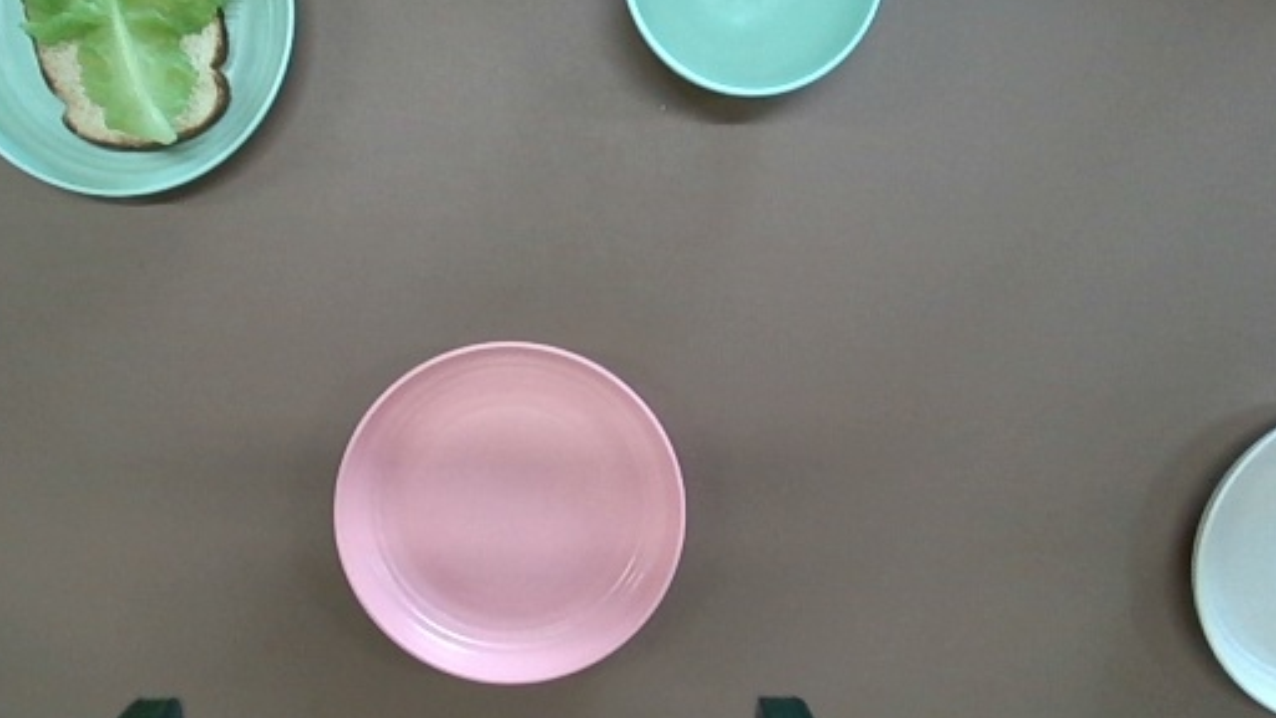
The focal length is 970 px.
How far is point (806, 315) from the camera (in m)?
0.552
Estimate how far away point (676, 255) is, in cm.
54.9
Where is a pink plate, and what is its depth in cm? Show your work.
Pixel: (512, 499)
Endpoints: (335, 512), (684, 512)
Span in pixels = 684 − 335 = 349 px
Actual span ≈ 19.7 cm
Depth = focal length × actual span ÷ span in pixels = 970 × 19.7 ÷ 349 = 54.8 cm
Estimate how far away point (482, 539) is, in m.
0.566
